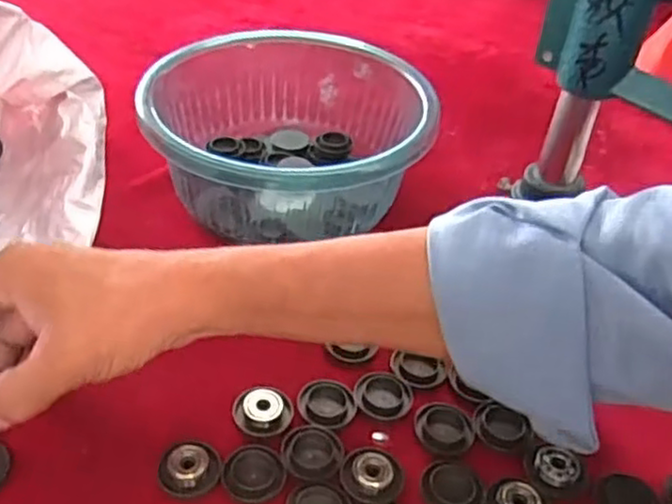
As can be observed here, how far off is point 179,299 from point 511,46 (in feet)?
2.088

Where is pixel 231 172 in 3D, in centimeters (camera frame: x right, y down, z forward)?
(-6.6, -5.0, 44.0)

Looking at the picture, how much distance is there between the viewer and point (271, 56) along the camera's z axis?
604 mm

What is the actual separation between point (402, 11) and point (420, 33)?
50 mm

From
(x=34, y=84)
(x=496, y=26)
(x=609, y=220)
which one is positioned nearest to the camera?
(x=609, y=220)

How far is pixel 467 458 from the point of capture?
388 mm

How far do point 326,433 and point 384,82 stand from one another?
0.309 metres

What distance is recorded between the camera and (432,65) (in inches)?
30.34

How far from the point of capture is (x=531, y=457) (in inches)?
15.27

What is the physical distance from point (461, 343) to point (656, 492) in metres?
0.148

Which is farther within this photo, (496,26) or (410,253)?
(496,26)

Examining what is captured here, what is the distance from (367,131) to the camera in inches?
23.95

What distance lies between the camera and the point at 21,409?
30.6cm

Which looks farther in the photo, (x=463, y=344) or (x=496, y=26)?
(x=496, y=26)

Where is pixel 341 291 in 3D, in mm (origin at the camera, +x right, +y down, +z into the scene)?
(2, 19, 325)

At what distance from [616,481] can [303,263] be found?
209mm

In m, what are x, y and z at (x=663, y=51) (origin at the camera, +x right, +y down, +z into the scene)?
(0.318, -0.196, 0.716)

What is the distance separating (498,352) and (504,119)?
1.389 feet

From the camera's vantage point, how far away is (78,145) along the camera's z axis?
49.1cm

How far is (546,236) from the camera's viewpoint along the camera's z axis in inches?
12.33

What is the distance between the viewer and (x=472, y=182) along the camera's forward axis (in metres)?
0.611

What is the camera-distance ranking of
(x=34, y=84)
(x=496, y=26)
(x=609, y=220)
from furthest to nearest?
(x=496, y=26) → (x=34, y=84) → (x=609, y=220)
